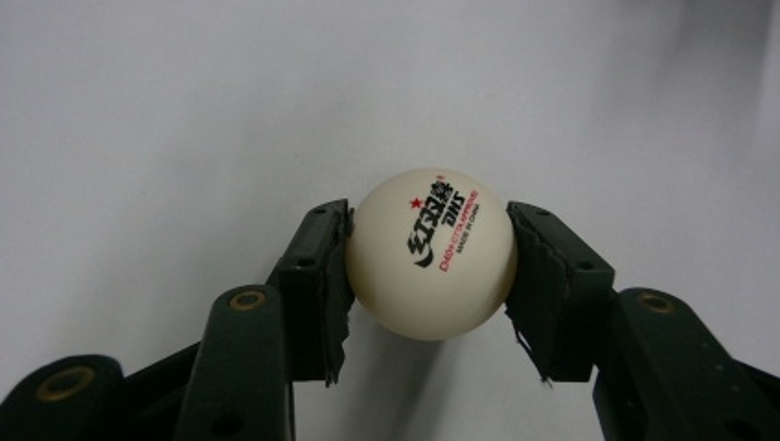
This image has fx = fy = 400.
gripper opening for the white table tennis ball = 34 mm
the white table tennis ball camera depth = 71 mm
